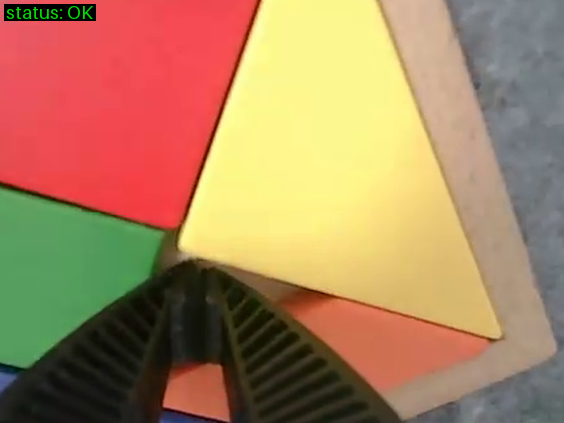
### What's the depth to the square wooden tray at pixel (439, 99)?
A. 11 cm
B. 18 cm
A

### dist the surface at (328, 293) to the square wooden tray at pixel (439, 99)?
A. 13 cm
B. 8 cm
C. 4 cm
C

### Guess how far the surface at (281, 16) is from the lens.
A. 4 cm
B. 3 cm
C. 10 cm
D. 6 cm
C

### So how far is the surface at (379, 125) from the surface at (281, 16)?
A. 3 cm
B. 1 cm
A

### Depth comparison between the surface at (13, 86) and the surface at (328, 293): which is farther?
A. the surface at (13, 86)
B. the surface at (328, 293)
B

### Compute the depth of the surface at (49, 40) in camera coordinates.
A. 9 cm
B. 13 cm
A

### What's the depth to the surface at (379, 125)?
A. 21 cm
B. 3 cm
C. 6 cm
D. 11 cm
D

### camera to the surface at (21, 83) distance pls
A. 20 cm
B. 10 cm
B

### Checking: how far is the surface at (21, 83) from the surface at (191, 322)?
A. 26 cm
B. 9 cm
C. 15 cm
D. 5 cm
D

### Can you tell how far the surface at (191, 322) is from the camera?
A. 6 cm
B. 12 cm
B

